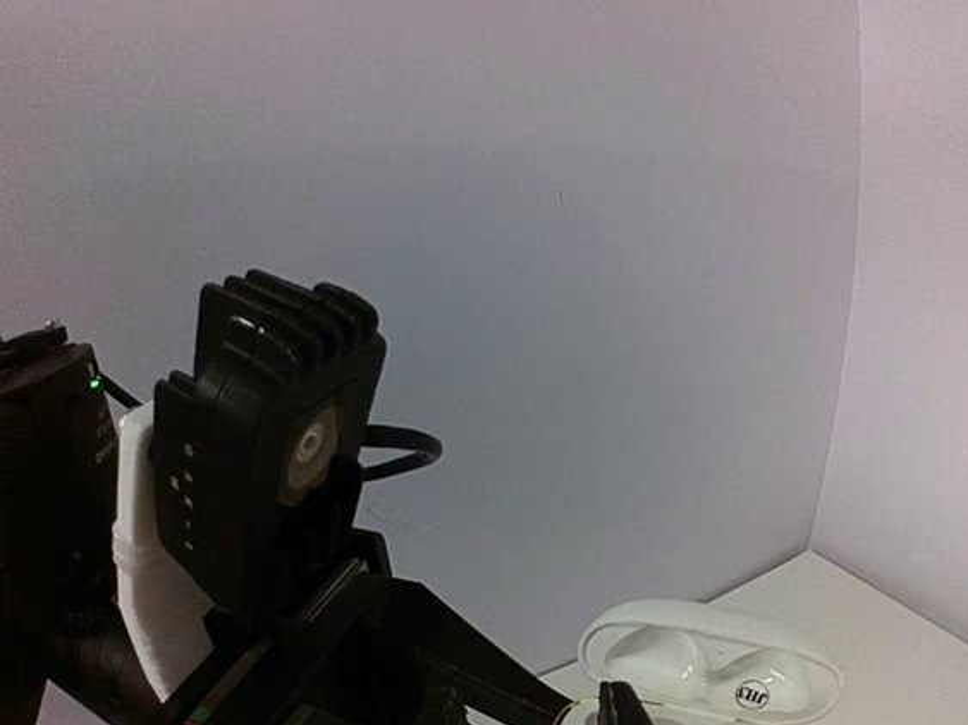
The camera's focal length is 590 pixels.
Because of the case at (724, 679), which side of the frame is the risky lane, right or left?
Right
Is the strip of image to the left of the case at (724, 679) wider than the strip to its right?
Yes
